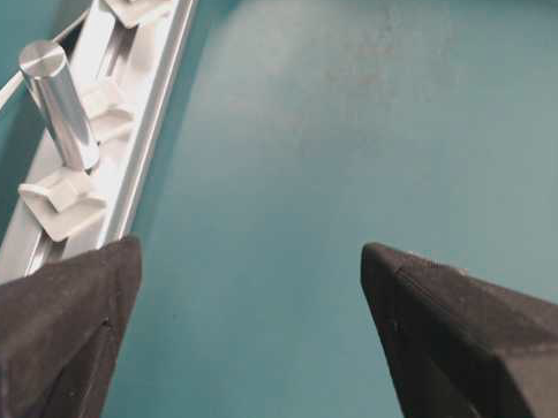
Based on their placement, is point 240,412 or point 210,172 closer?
point 240,412

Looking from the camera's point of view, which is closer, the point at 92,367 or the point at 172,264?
the point at 92,367

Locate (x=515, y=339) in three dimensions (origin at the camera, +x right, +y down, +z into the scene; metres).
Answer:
(0.031, 0.017, 0.099)

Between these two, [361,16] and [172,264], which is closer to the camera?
[172,264]

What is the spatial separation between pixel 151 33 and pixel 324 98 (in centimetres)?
7.0

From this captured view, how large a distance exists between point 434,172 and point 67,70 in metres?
0.14

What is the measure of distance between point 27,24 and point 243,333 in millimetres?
154

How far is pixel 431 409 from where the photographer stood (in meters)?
0.13

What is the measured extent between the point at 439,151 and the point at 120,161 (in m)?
0.12

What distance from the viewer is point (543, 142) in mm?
276

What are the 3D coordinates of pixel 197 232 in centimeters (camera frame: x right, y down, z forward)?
(-2.8, 0.8, 25.5)

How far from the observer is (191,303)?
0.798ft

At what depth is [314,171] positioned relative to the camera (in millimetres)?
267

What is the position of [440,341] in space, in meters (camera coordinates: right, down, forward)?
(0.025, 0.020, 0.114)

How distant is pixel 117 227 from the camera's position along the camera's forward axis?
0.23 meters

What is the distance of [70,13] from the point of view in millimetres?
294

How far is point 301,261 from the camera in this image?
252 mm

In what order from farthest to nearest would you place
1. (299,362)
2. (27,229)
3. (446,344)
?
(299,362), (27,229), (446,344)

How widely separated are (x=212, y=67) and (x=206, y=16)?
0.03 meters

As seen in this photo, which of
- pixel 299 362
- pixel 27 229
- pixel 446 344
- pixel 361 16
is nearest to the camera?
pixel 446 344

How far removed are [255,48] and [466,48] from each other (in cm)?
8.3

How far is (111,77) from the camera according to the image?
0.784ft

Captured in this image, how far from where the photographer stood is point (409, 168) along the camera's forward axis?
0.27 meters
